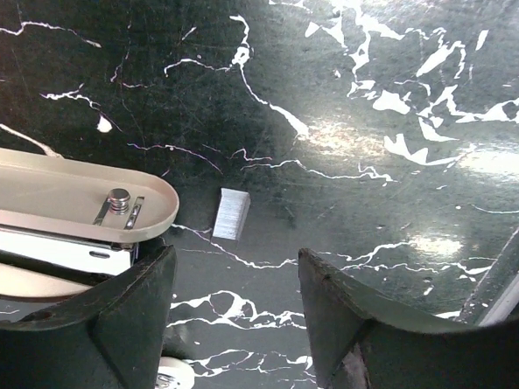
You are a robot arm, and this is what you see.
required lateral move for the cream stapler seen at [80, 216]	left
